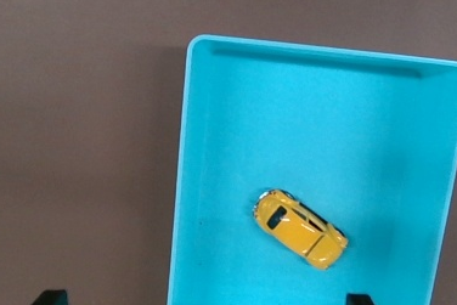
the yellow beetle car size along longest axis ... 10 centimeters.
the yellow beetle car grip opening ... 5 centimeters.
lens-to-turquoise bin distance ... 51 centimeters.
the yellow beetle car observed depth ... 49 centimeters.
